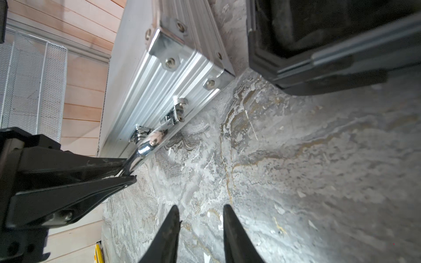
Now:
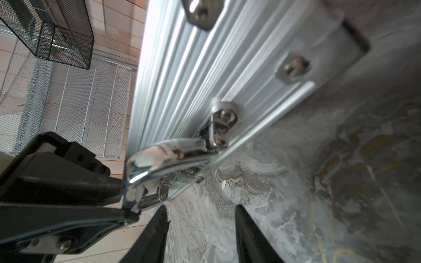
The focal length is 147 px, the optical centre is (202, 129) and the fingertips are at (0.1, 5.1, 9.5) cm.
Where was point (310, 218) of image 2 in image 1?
[221, 153]
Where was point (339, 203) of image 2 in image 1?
[233, 137]
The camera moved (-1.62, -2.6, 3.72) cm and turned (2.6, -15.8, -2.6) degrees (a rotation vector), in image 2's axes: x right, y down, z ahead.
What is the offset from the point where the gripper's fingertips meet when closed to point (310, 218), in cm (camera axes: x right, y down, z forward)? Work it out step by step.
In image 1: (221, 153)
Lens distortion: small
With the camera's turn undone = (221, 153) rotated by (-2.6, 15.8, 2.6) degrees = (264, 164)
Parallax in y = 164 - 218 = -54 px
Pixels from centre = 164 - 129 = 35 px
Depth = (focal length * move down - pixels from centre * move ahead) / parallax = (147 * (-2.6) - 35 * 3.72) / (-54) = (-382.2 - 130.2) / (-54) = -512.4 / (-54) = 9.5 cm
Right of the camera ~ 7.0 cm
Down from the camera ~ 5.3 cm
From the fingertips = (right, down, depth) - fingertips = (7.0, 5.3, 9.5) - (0.1, 5.1, 9.5) = (6.9, 0.2, 0.0) cm
Between the fingers? no
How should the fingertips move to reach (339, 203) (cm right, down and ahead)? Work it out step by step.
In image 1: (233, 137)
Lens distortion: small
With the camera's turn undone = (233, 137) rotated by (-2.6, 15.8, 2.6) degrees = (279, 147)
Parallax in x = 279 - 339 = -60 px
Pixels from centre = 279 - 202 = 77 px
Depth = (focal length * move right - pixels from centre * move ahead) / parallax = (147 * (-1.62) - 77 * 3.72) / (-60) = (-238.14 - 286.44) / (-60) = -524.58 / (-60) = 8.7 cm
Right of the camera ~ 8.2 cm
Down from the camera ~ 4.1 cm
From the fingertips = (right, down, depth) - fingertips = (8.2, 4.1, 8.7) - (0.1, 5.1, 9.5) = (8.1, -1.0, -0.8) cm
Between the fingers? no
